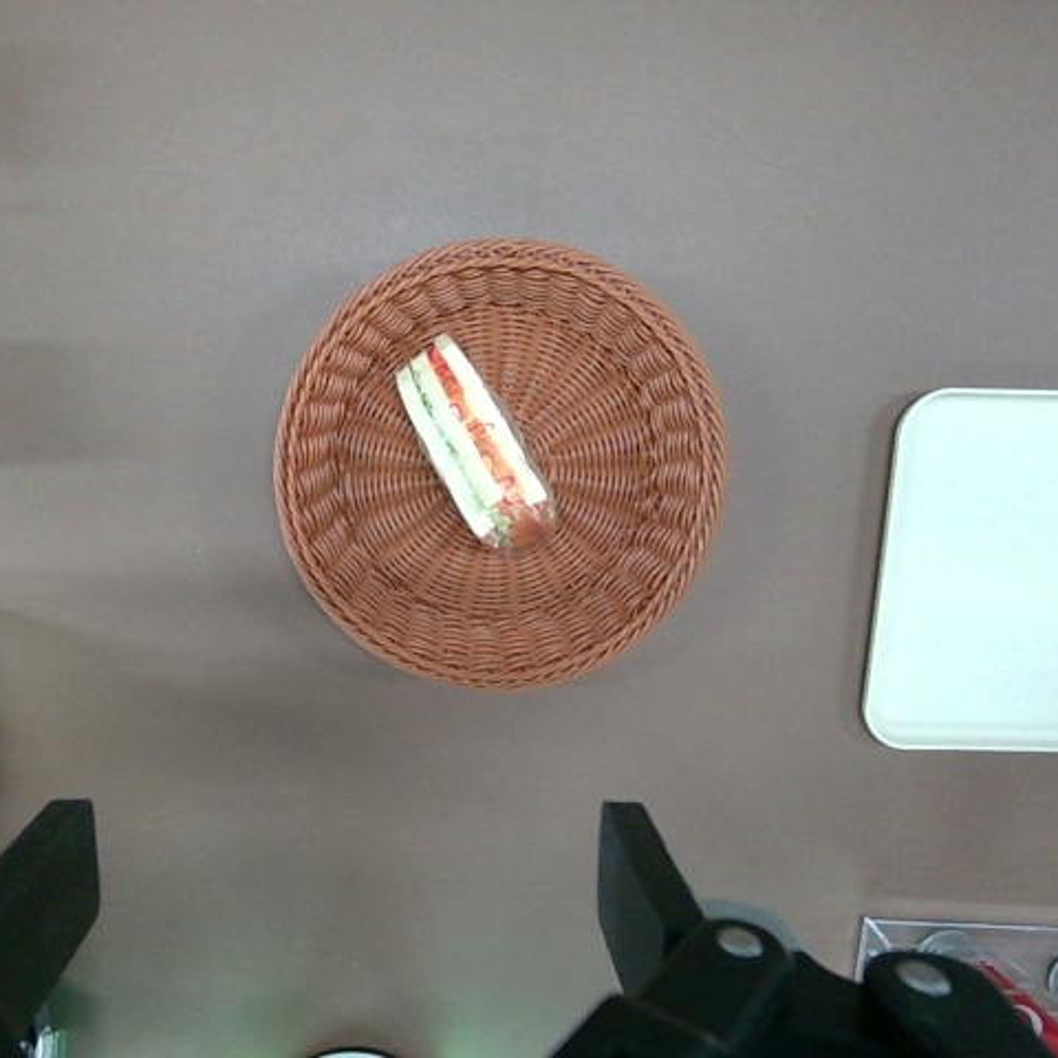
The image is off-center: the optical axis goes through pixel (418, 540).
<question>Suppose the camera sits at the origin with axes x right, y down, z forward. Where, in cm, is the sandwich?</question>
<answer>(3.4, -5.9, 50.9)</answer>
